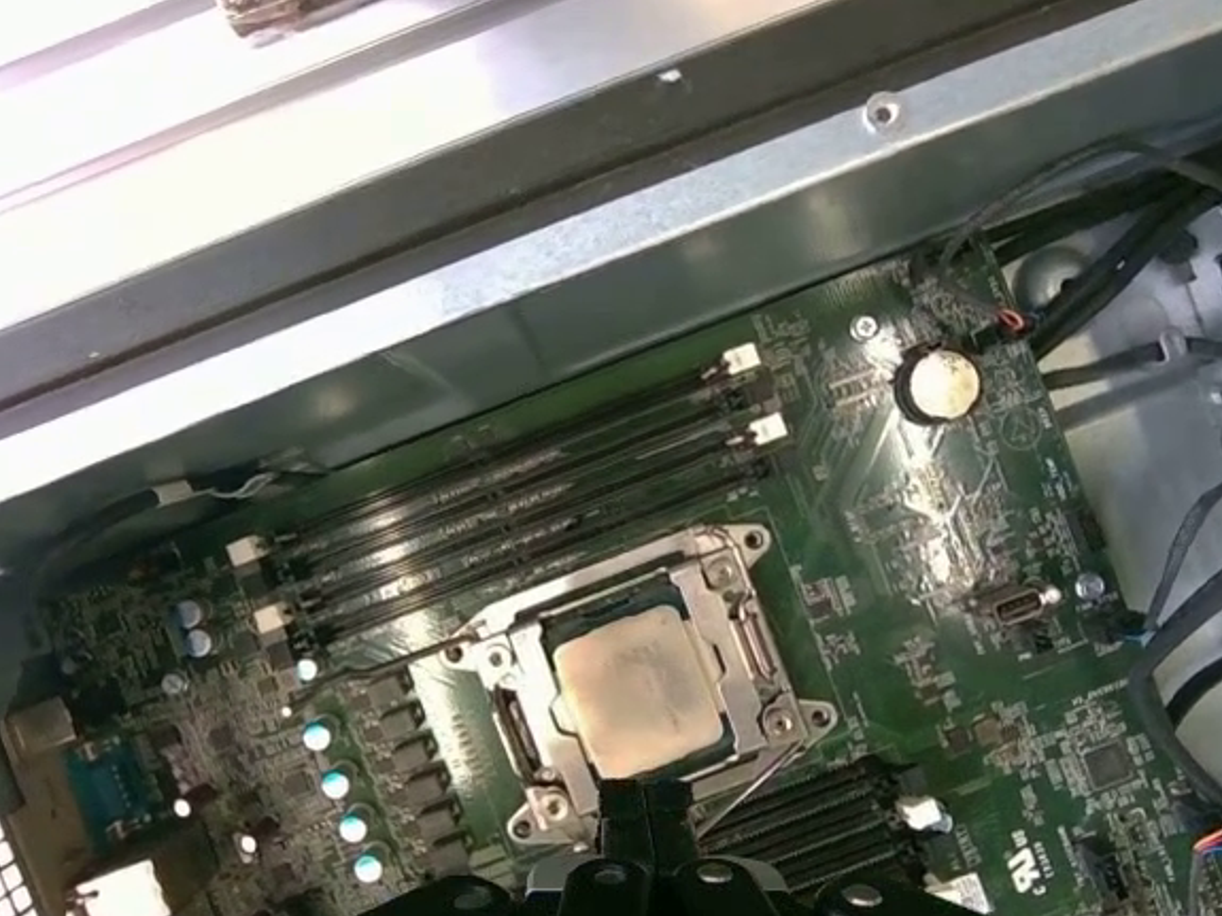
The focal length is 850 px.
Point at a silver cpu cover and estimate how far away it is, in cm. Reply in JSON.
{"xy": [630, 666], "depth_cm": 23.9}
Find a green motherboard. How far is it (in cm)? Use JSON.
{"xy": [931, 589], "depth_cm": 24.6}
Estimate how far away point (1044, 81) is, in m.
0.098
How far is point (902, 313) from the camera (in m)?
0.245
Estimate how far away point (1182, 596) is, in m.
0.258
